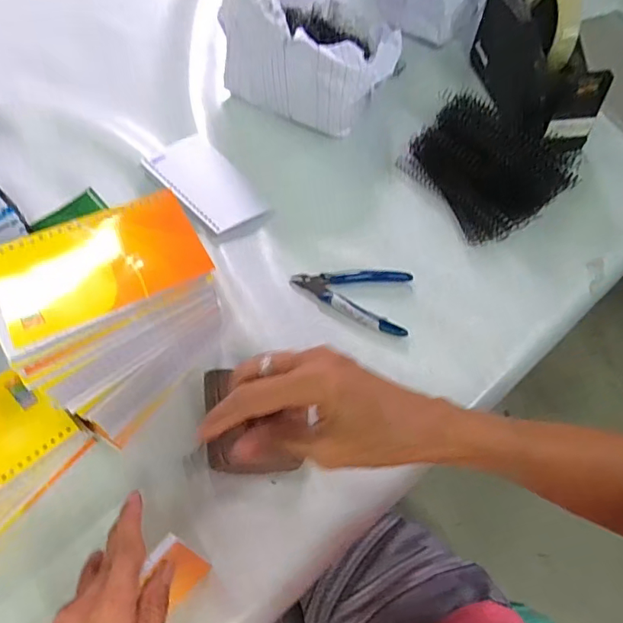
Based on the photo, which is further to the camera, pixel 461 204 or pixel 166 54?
pixel 166 54

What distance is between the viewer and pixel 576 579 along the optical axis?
104.1 centimetres

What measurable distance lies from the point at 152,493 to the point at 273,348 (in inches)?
6.52

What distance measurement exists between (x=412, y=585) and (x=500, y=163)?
1.549 ft

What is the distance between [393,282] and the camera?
485mm

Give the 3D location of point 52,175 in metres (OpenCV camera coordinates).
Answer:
(-0.294, -0.152, 0.555)

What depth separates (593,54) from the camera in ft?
2.722

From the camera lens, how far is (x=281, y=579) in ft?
1.144

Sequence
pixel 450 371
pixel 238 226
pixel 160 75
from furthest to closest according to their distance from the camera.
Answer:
pixel 160 75 → pixel 238 226 → pixel 450 371

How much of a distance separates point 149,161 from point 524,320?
42.8 cm

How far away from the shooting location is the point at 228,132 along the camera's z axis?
0.614 metres

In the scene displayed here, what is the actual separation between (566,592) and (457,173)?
104.9cm

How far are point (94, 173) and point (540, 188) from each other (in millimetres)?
505

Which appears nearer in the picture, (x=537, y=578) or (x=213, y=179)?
(x=213, y=179)

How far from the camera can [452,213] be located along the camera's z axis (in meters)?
0.541

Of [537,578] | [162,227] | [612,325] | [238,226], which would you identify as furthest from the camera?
[612,325]

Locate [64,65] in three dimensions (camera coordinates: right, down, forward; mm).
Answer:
(-324, -320, 656)

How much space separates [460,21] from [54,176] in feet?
1.826

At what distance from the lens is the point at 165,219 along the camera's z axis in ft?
1.102

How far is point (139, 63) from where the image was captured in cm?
68.0

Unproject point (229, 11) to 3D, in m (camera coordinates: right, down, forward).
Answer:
(-0.091, -0.327, 0.559)

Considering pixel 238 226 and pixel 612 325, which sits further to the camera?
pixel 612 325

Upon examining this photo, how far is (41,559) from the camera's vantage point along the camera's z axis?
341 mm
